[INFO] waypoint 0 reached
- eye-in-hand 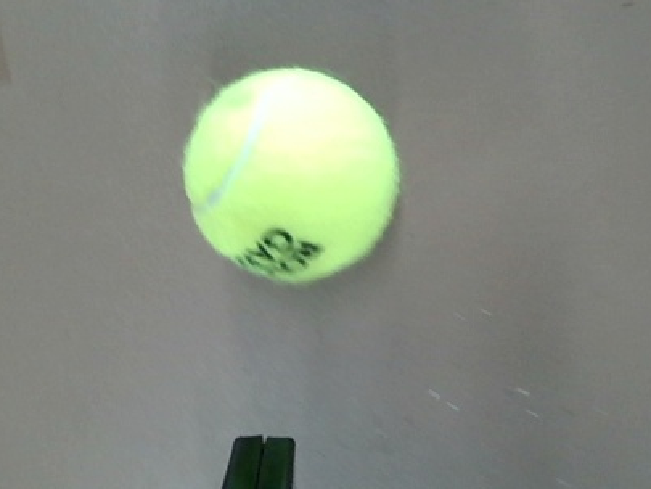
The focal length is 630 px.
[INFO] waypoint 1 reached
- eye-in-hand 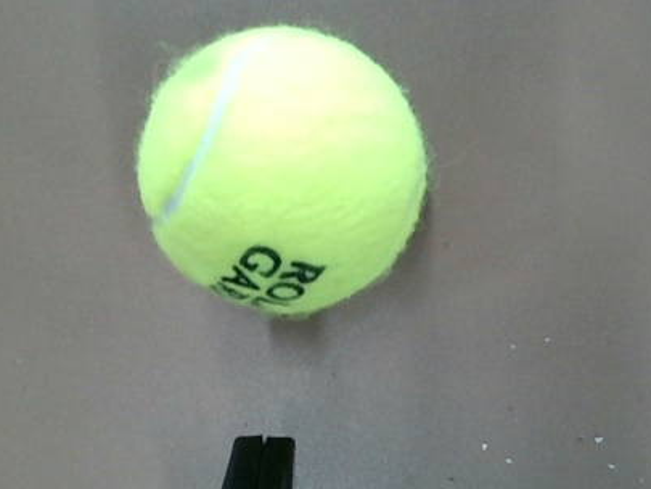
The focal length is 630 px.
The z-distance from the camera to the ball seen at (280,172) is 12 cm.
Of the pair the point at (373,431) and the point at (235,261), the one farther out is the point at (373,431).
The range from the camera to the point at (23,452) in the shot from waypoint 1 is 20 cm.
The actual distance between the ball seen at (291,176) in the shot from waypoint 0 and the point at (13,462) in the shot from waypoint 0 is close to 18 cm.
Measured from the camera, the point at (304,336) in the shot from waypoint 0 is 25 cm away.
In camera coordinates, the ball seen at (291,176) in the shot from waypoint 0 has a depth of 17 cm.
